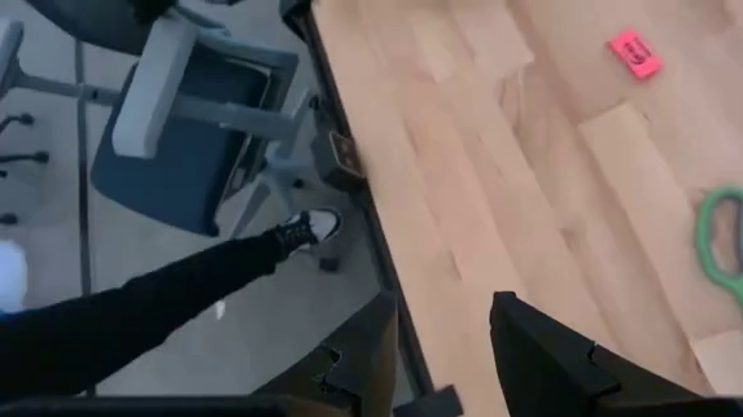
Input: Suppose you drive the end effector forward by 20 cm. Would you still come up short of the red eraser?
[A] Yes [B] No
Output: A
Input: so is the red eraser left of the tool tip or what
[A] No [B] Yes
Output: A
